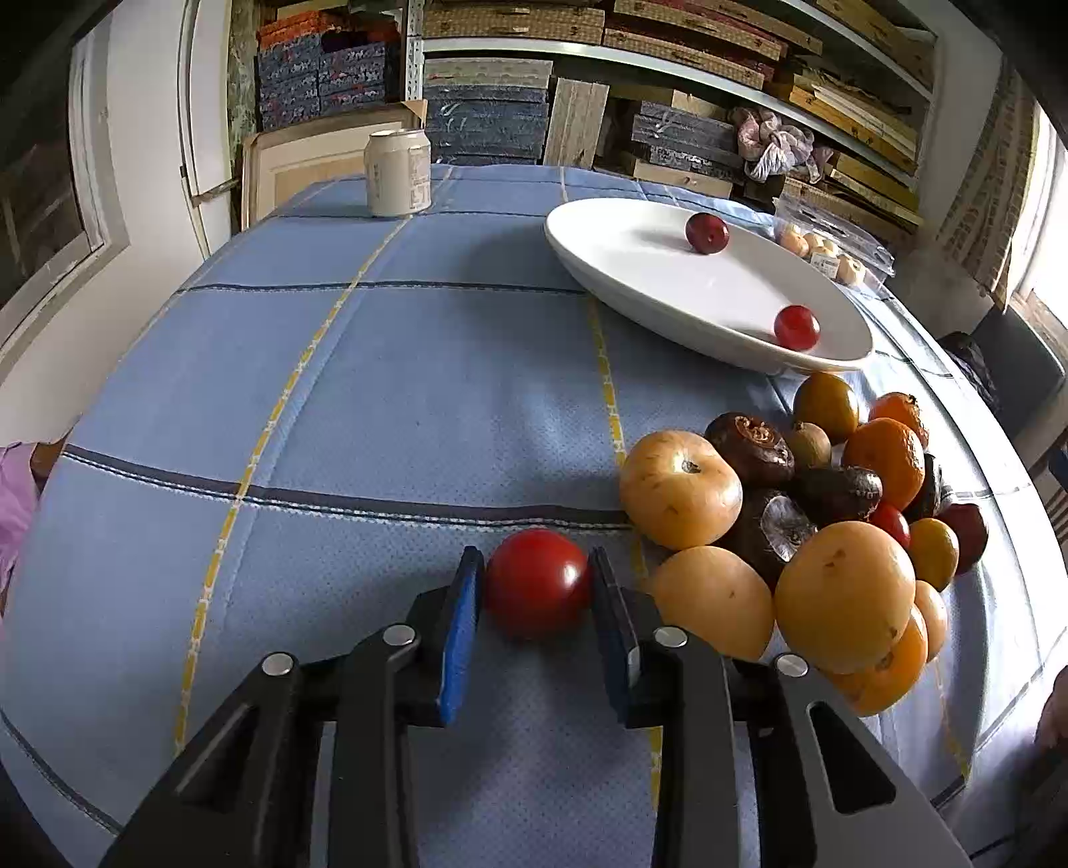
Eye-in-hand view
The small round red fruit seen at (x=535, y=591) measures 2.8cm across.
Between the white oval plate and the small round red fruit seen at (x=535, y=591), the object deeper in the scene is the white oval plate.
